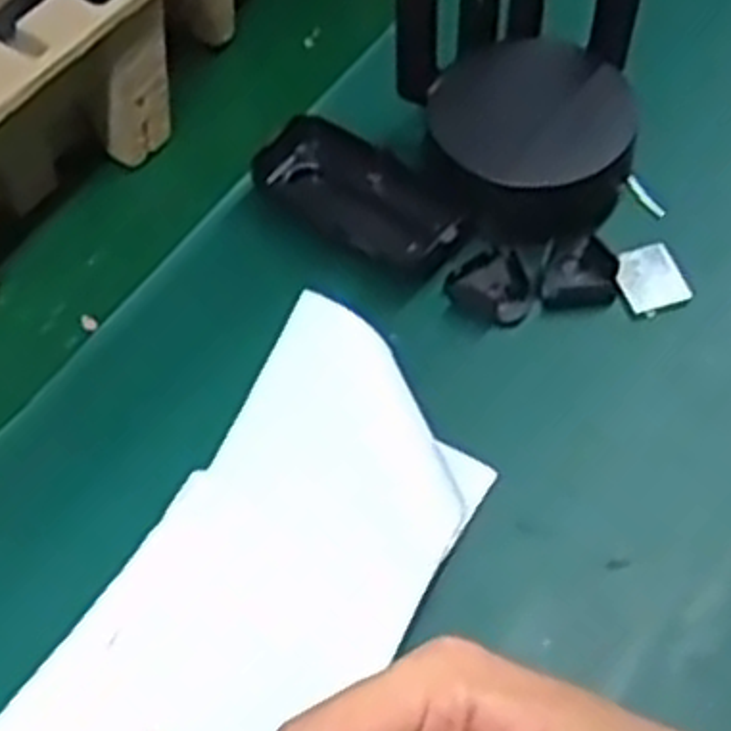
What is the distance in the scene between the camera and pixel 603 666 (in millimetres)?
502

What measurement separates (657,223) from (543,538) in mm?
199

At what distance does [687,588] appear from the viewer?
517mm

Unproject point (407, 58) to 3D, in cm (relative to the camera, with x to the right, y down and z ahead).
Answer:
(2.0, -14.7, 62.0)

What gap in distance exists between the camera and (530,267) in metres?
0.606

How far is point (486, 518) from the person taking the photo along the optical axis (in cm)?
52.8

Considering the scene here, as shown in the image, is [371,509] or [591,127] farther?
[591,127]

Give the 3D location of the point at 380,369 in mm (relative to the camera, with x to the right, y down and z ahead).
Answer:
(6, 3, 543)

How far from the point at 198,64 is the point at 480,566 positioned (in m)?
0.365

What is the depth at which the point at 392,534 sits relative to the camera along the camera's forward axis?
1.694ft

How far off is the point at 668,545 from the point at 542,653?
0.074 metres

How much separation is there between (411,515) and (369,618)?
0.160 feet

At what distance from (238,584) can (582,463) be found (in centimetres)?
16.1

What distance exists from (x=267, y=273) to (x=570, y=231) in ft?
0.490

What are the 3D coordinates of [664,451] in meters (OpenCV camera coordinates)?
(0.132, 0.039, 0.552)

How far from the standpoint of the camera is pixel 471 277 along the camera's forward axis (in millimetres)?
610

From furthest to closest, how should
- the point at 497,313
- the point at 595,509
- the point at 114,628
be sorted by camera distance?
the point at 497,313 → the point at 595,509 → the point at 114,628

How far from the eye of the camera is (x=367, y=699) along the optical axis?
27.8cm

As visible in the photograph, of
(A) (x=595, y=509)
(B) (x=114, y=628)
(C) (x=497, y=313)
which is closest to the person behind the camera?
(B) (x=114, y=628)

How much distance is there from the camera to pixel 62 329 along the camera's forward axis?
2.027ft

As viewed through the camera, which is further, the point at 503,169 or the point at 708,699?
the point at 503,169

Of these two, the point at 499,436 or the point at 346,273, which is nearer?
the point at 499,436

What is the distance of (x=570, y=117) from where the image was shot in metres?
0.638
